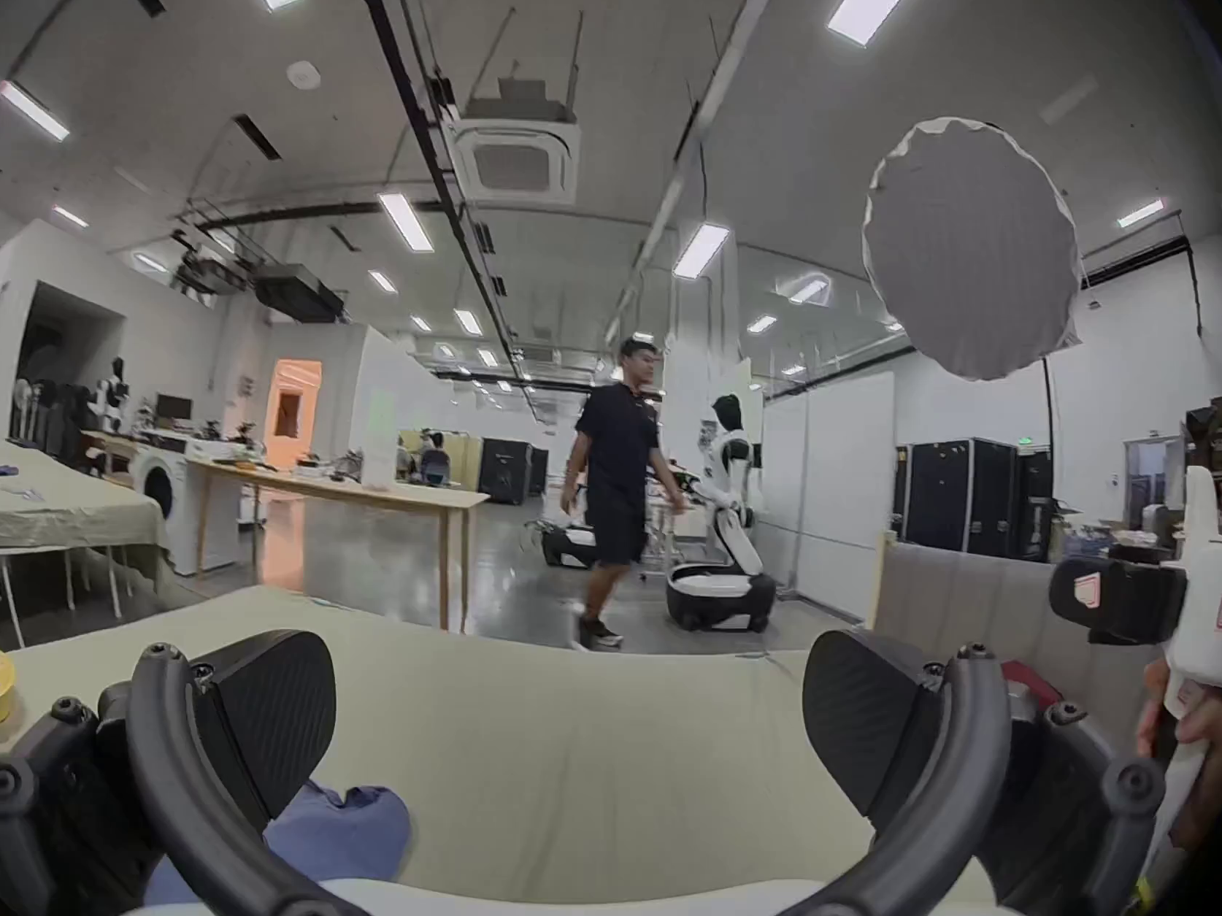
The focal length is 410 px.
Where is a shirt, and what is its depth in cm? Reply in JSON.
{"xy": [617, 420], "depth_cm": 220.5}
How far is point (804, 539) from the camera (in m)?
3.067
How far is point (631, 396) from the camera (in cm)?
228.3
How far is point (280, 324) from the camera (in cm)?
656.1
